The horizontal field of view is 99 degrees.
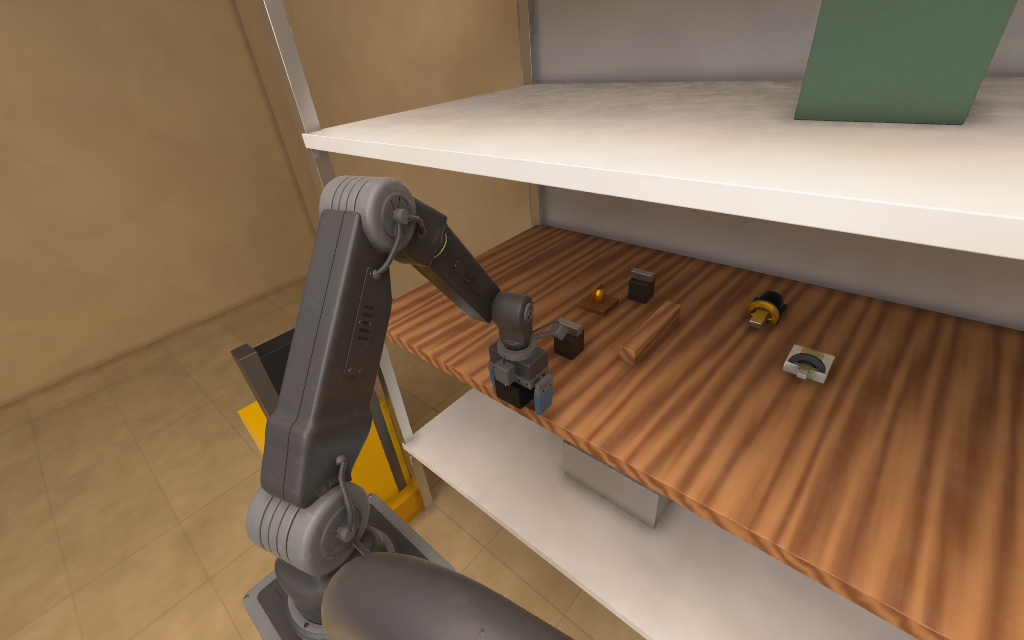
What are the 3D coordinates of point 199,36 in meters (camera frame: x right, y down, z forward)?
(-1.800, -1.633, 2.533)

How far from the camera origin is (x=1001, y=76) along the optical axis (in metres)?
0.767

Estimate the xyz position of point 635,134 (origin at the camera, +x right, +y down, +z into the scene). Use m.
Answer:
(0.178, -0.267, 0.633)

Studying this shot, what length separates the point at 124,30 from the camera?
7.552ft

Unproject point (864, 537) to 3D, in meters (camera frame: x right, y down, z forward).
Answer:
(0.466, 0.287, 0.581)

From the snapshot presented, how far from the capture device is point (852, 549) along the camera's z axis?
0.570 m

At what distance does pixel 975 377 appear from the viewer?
0.802m

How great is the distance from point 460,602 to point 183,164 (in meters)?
3.358

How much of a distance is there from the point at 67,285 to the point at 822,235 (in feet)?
11.451

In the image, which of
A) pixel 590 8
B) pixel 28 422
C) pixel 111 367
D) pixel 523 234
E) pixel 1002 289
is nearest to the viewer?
pixel 1002 289

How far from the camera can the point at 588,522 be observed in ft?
3.779

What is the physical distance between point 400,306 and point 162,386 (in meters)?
2.059

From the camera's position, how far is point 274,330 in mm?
2810

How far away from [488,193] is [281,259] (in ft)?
6.862

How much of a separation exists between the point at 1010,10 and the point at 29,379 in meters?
3.810

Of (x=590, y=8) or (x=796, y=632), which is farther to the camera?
(x=590, y=8)

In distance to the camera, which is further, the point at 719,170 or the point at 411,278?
the point at 411,278

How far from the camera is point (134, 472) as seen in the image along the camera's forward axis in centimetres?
191.2

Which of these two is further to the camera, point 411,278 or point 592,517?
point 411,278

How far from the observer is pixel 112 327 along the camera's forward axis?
8.656 feet

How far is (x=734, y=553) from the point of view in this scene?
1054 millimetres

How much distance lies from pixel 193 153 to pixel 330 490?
308.8 cm

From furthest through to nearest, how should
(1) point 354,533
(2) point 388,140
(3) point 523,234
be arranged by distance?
(3) point 523,234 → (2) point 388,140 → (1) point 354,533
